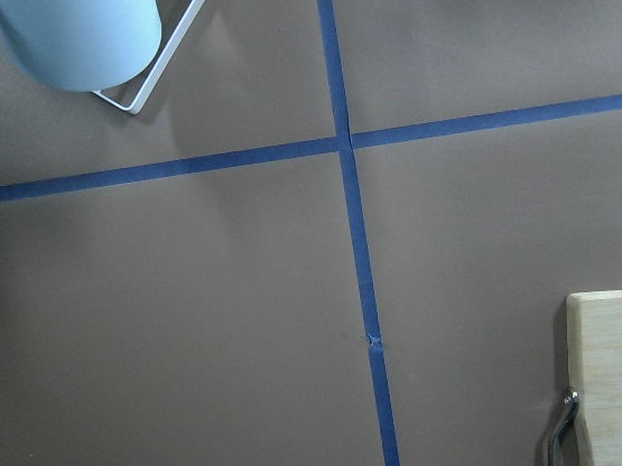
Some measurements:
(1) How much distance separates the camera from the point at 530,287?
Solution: It's roughly 34.7 centimetres from the lens.
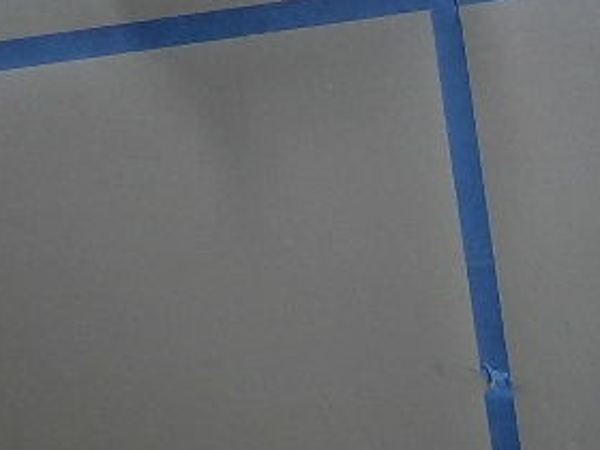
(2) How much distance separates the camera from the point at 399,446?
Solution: It's roughly 34.4 centimetres from the lens.
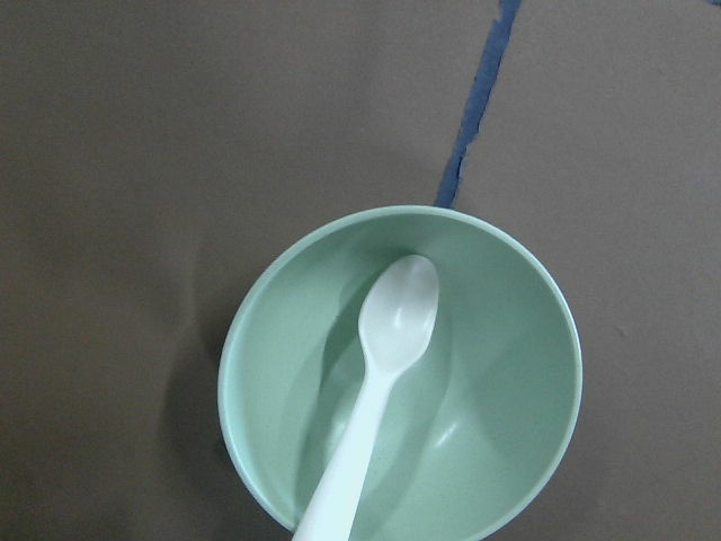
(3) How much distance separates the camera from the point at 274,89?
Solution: It's roughly 22.8 centimetres from the lens.
